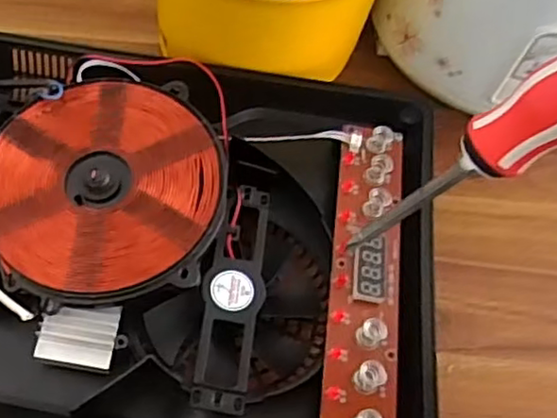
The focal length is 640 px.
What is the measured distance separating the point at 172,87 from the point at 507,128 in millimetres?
252

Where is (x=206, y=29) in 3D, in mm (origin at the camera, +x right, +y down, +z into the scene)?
(-56, -138, 494)

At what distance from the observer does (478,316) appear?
0.444 metres

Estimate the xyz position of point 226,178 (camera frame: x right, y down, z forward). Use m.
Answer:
(-0.033, -0.019, 0.402)

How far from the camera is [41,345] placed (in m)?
0.355

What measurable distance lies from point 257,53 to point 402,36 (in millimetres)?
107

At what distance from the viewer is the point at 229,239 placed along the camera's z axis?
39.9 centimetres

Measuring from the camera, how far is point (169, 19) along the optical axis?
0.494 metres

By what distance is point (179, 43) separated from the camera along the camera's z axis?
49.9 centimetres

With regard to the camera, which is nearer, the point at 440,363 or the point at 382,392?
the point at 382,392

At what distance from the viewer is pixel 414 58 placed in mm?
504

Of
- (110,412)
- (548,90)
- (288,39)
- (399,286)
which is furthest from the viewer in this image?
(288,39)

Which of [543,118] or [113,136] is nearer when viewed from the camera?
[543,118]

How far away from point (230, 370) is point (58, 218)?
138 millimetres

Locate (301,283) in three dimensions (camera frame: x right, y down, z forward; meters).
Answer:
(0.013, 0.048, 0.426)

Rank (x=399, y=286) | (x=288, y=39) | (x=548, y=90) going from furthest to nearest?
(x=288, y=39)
(x=399, y=286)
(x=548, y=90)

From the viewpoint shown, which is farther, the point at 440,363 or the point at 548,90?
the point at 440,363

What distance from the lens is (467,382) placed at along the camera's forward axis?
42.4 centimetres

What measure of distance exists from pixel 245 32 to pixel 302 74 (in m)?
0.056

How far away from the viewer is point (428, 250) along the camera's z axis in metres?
0.407

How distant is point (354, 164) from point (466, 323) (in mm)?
124

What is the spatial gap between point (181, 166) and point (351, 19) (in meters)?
0.189

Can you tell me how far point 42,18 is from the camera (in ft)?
1.781
